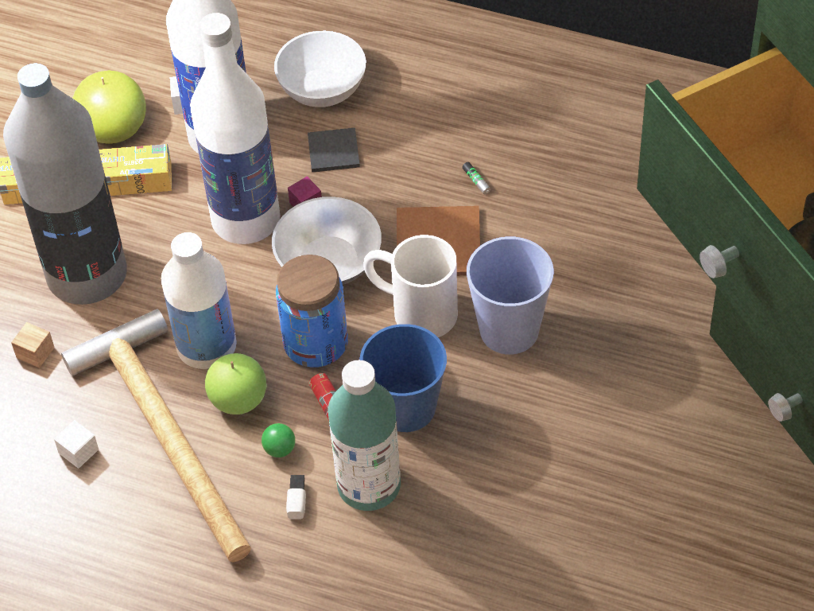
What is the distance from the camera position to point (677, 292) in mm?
2133

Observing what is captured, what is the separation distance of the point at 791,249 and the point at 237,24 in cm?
77.1

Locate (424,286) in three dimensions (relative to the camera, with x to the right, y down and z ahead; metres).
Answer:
(0.018, -0.019, 2.034)

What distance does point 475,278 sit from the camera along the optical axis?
2.061 m

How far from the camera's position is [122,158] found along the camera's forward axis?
2.225m

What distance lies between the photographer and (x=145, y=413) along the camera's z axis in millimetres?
2044

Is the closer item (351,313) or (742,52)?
(351,313)

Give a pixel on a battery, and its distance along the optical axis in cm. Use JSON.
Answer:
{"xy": [476, 178], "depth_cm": 222.2}

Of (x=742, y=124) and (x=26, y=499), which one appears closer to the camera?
(x=742, y=124)

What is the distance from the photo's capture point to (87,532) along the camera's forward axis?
6.515 feet

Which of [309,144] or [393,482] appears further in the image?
[309,144]

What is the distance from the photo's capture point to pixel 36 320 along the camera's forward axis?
2.141 metres

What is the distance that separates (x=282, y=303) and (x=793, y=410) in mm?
517

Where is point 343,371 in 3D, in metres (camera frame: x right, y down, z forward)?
(-0.058, 0.061, 1.853)

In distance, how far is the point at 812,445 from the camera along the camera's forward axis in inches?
77.66

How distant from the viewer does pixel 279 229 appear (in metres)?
2.157

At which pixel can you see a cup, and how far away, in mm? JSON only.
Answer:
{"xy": [510, 283], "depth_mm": 2099}

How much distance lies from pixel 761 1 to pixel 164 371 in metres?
0.755

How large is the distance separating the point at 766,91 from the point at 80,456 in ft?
2.512
